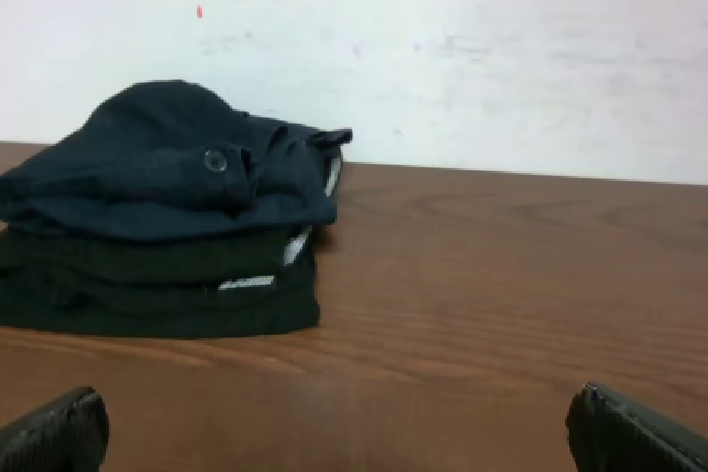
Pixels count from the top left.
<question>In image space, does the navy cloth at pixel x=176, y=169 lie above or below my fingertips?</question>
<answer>above</answer>
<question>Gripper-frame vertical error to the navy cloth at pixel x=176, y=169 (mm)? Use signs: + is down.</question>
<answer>42</answer>
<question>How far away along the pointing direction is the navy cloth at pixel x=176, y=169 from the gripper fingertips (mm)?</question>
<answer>276</answer>
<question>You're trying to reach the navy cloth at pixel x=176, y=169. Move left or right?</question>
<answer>left</answer>
